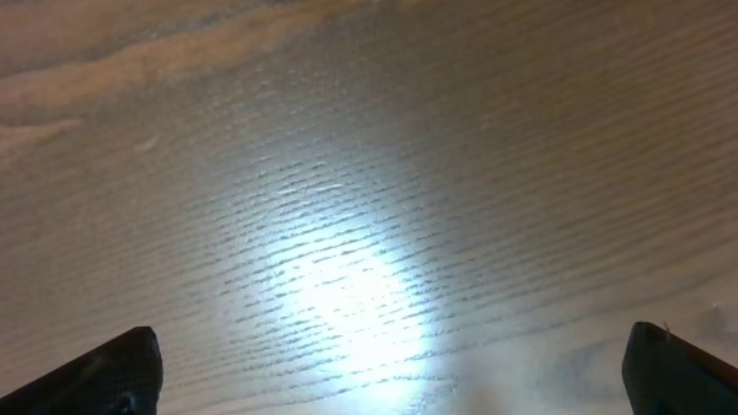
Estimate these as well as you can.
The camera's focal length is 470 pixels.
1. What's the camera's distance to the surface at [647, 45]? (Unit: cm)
Its depth is about 18.1 cm.
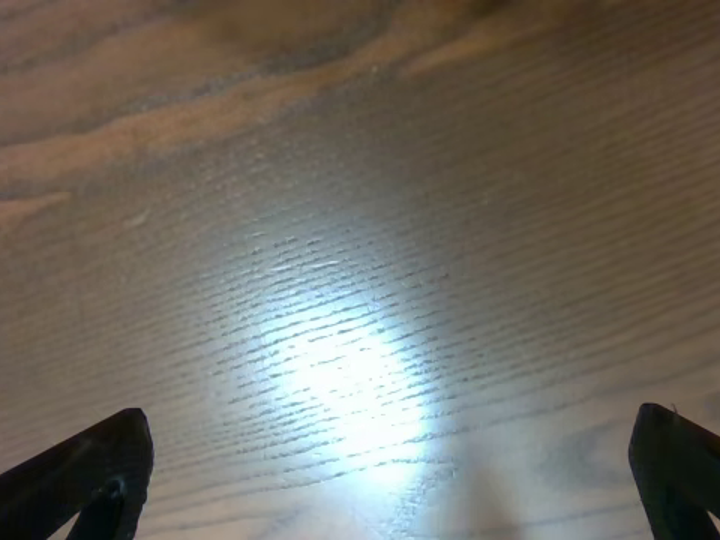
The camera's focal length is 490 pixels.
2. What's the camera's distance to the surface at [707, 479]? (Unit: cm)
Its depth is about 7.1 cm.
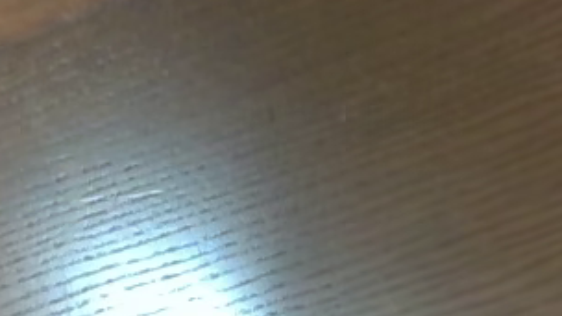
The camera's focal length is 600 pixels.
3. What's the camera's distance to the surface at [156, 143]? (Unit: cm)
Its depth is about 19.7 cm.
